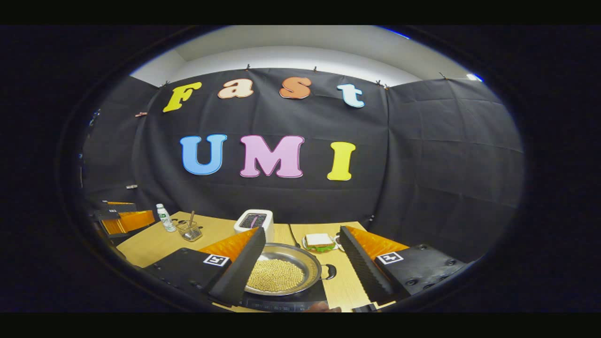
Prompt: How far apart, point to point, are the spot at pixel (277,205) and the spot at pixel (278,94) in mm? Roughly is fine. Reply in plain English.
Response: About 798 millimeters.

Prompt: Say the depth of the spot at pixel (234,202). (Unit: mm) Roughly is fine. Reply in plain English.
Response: The depth is 837 millimeters.

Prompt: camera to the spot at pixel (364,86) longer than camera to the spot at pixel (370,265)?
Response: Yes

